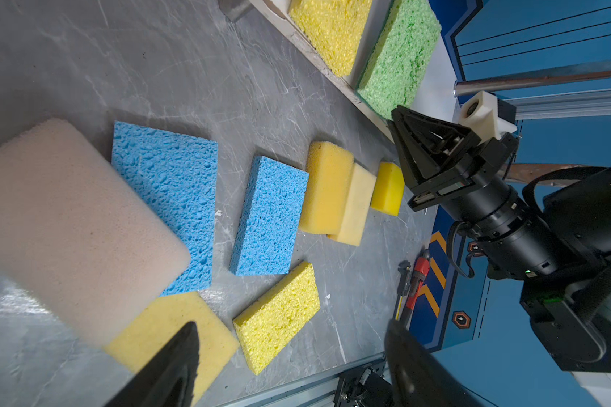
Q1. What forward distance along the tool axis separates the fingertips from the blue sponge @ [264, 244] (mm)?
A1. The blue sponge @ [264, 244] is 158 mm ahead.

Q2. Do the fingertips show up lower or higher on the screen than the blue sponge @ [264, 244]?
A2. The fingertips are lower in the image.

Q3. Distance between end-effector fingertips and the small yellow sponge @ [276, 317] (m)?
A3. Estimated at 0.224 m.

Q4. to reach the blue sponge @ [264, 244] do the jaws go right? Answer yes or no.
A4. no

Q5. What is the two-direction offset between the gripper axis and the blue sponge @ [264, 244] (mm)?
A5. In gripper coordinates, pointing the fingers straight at the blue sponge @ [264, 244] calls for a shift of 29 mm to the left and 78 mm down.

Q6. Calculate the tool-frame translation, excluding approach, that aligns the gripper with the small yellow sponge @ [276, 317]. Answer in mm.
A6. It's 17 mm to the left and 171 mm down in the gripper's frame.

